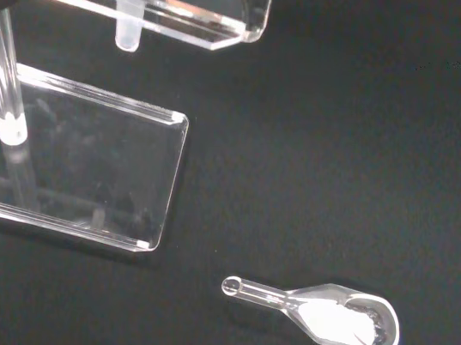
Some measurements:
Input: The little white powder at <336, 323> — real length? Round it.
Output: 0.05 m
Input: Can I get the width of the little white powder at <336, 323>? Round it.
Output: 0.02 m
